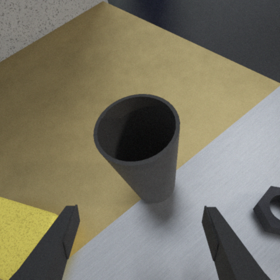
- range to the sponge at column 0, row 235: 22.1 cm
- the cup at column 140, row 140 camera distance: 23.1 cm
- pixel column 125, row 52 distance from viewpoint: 41.0 cm
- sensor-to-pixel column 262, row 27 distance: 145.7 cm
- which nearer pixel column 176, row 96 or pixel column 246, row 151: pixel column 246, row 151
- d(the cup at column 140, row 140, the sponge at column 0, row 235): 16.5 cm
